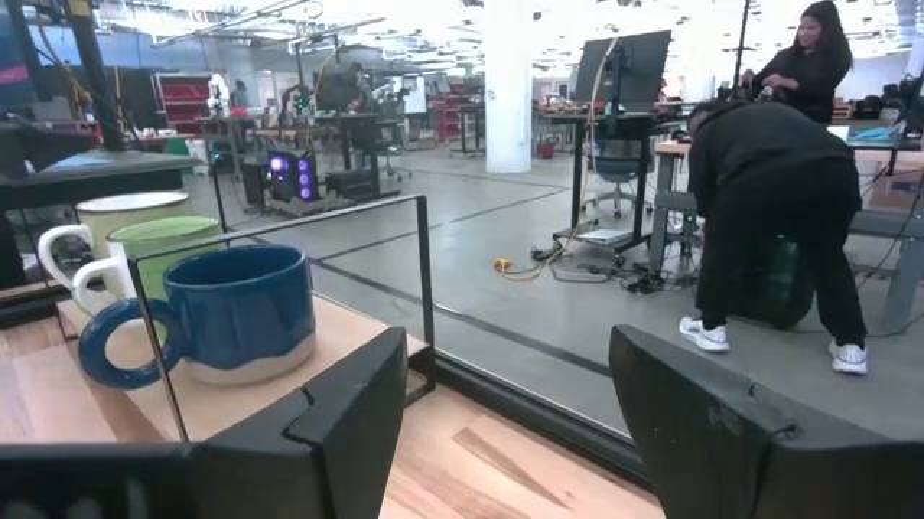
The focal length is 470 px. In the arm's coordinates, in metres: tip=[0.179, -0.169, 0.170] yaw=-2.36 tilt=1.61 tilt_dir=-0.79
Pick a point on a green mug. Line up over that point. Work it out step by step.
Green mug: pixel (159, 237)
Spot straight below the gripper: below the picture
Offset right in the picture ≈ -0.271 m
Offset up in the picture ≈ 0.288 m
Picture right, in the arm's axes = (cos(yaw), sin(yaw)) = (cos(-2.36), sin(-2.36)) = (-0.710, -0.704)
Picture up, in the arm's axes = (-sin(yaw), cos(yaw)) = (0.704, -0.710)
Move = offset right × picture right + offset up × picture up = -0.271 × (-0.710, -0.704) + 0.288 × (0.704, -0.710) = (0.395, -0.014) m
New position = tip + move = (0.179, -0.169) + (0.395, -0.014) = (0.574, -0.183) m
Length of the move = √(0.395² + (-0.014)²) = 0.395 m
Lined up before moving (within 0.02 m)? 0.395 ≥ 0.02, so no
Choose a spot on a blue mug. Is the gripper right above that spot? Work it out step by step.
Blue mug: pixel (217, 317)
Spot straight below the gripper: below the picture
Offset right in the picture ≈ -0.187 m
Offset up in the picture ≈ 0.209 m
Picture right, in the arm's axes = (cos(yaw), sin(yaw)) = (cos(-2.36), sin(-2.36)) = (-0.710, -0.704)
Picture up, in the arm's axes = (-sin(yaw), cos(yaw)) = (0.704, -0.710)
Move = offset right × picture right + offset up × picture up = -0.187 × (-0.710, -0.704) + 0.209 × (0.704, -0.710) = (0.280, -0.017) m
New position = tip + move = (0.179, -0.169) + (0.280, -0.017) = (0.459, -0.186) m
Length of the move = √(0.280² + (-0.017)²) = 0.281 m
Lined up (within 0.02 m)? 0.281 ≥ 0.02, so no
